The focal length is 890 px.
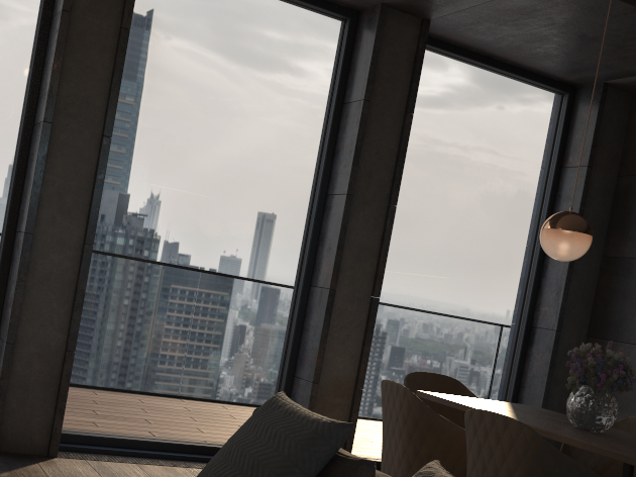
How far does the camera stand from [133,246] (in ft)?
17.4

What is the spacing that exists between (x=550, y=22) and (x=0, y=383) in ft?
12.6

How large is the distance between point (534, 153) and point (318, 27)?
6.42 feet

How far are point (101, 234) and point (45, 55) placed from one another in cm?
105

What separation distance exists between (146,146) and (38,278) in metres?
1.07

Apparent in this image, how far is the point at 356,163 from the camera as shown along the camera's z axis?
224 inches

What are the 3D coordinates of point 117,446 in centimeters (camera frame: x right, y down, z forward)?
(-121, 125, 523)

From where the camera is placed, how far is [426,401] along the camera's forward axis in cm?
495

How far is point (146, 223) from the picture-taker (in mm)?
5339

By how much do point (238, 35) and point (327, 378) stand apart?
7.23 ft

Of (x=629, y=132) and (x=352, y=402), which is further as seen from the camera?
(x=629, y=132)

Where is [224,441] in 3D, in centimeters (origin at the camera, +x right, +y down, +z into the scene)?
(-60, 130, 562)

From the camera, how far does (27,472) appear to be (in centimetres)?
437

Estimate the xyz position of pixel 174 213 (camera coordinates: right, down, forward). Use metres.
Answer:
(-0.88, -0.15, 5.42)

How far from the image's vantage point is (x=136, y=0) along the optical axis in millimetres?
5280

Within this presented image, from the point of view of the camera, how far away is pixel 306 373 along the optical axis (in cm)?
566

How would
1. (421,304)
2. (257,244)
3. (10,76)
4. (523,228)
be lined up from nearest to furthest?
(10,76)
(257,244)
(421,304)
(523,228)

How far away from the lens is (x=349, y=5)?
588 centimetres

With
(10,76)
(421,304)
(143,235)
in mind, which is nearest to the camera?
(10,76)

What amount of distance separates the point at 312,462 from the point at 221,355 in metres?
2.98

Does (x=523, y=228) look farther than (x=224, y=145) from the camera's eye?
Yes

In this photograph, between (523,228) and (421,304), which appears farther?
(523,228)

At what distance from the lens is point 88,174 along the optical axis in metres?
4.89
